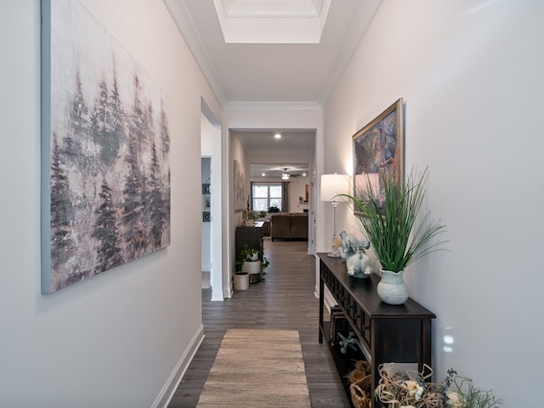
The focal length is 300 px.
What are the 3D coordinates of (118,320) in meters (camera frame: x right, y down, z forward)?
(-0.70, 0.53, 1.36)

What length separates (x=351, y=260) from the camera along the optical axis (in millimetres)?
1964

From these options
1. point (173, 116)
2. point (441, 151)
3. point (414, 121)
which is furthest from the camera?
point (173, 116)

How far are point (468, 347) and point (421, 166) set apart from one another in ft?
2.59

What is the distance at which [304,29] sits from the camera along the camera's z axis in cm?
258

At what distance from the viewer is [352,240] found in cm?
215

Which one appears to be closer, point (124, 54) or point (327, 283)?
point (124, 54)

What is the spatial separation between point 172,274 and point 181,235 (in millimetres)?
318

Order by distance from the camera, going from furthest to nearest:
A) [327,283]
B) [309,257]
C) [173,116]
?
1. [309,257]
2. [327,283]
3. [173,116]

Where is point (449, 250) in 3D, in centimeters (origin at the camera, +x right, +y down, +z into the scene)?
(73, 19, 122)

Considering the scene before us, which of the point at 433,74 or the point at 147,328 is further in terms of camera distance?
the point at 147,328

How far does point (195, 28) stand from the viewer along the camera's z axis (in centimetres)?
236

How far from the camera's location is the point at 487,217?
3.29 ft

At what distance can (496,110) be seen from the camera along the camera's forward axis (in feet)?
3.13

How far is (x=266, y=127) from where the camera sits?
13.7 feet

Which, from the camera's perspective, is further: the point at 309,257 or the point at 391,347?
the point at 309,257

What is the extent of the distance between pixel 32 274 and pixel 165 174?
1.05m

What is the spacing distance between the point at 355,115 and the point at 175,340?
2.28 metres

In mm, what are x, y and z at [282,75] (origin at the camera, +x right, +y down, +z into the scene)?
(110, -1409, 3252)

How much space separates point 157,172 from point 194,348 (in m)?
1.73

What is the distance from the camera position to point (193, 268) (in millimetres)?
2686

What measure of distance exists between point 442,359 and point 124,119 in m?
1.72

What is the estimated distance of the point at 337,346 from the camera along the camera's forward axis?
97.2 inches
